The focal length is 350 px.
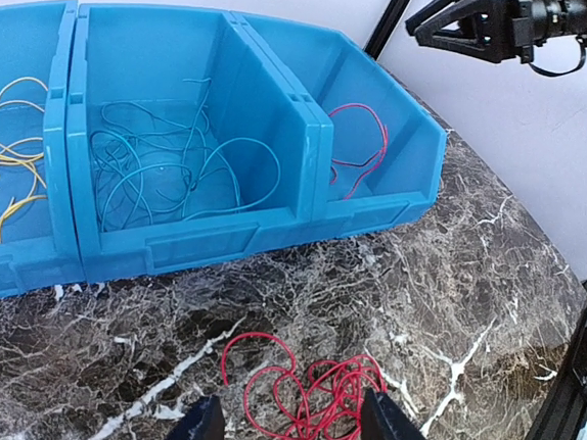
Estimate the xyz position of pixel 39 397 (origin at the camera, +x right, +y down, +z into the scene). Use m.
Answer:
(-0.150, 0.105, 0.151)

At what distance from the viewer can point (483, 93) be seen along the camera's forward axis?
0.632 meters

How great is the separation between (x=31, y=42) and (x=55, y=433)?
31.5 centimetres

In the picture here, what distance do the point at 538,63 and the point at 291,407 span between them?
27.95 inches

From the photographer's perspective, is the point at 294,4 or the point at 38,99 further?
the point at 294,4

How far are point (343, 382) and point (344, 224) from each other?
0.396ft

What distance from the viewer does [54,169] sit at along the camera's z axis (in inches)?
5.59

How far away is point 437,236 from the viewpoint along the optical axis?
0.385 meters

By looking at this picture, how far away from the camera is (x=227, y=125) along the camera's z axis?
0.315 meters

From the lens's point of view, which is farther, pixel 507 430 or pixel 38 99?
pixel 38 99

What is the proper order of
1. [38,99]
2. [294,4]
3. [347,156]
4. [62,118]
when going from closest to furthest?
[62,118] < [38,99] < [347,156] < [294,4]

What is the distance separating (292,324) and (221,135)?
19.1cm

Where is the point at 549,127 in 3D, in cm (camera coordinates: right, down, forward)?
(49.4, -18.0, 53.6)

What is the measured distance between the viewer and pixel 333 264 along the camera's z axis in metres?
0.302

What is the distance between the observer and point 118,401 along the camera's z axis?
6.75 inches

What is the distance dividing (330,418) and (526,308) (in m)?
0.311

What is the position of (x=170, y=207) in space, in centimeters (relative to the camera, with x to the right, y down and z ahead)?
(-10.0, -1.0, 27.3)

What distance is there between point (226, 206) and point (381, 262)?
15.3 cm

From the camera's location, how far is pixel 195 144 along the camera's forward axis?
330mm

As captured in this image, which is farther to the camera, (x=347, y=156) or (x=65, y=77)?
(x=347, y=156)

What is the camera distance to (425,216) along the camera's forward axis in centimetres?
40.0

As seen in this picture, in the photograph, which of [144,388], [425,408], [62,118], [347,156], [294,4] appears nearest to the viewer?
[62,118]

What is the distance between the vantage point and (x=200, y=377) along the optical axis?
0.662 ft
